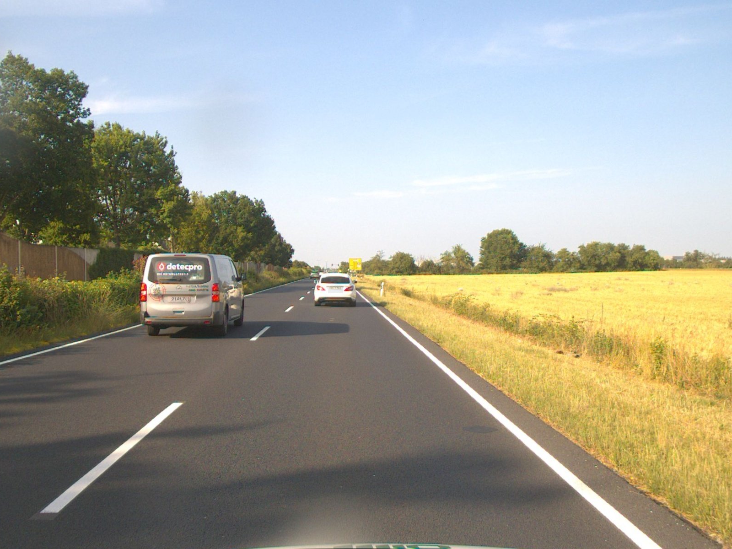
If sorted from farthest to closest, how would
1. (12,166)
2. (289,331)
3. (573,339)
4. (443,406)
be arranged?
(12,166), (573,339), (289,331), (443,406)

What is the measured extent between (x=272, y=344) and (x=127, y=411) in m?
7.76

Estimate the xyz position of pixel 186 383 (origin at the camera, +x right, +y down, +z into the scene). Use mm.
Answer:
(-2494, 1443, 10228)

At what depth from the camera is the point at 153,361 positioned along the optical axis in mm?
12596

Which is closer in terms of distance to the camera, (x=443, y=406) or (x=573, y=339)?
(x=443, y=406)

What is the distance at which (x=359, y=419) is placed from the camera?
7832 millimetres

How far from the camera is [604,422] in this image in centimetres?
754

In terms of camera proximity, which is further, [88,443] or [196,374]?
[196,374]

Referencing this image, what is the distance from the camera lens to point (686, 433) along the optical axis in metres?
7.33

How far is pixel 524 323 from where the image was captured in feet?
93.4

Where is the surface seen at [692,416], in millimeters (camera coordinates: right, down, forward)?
(3760, 1561, 8590)

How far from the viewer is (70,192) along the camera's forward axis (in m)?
57.7

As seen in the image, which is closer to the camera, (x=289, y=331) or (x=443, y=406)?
(x=443, y=406)

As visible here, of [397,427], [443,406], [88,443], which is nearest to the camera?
[88,443]

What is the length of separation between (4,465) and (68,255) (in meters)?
51.1

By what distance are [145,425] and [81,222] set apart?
56.8 m

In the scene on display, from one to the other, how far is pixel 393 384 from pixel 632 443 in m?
4.27

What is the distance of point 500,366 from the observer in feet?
36.8

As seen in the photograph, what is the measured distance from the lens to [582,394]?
906 cm

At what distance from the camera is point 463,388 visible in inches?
393

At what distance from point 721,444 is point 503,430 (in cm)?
195

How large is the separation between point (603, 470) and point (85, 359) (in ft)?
31.4

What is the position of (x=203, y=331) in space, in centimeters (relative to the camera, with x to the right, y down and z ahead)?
(-360, 120, 1631)
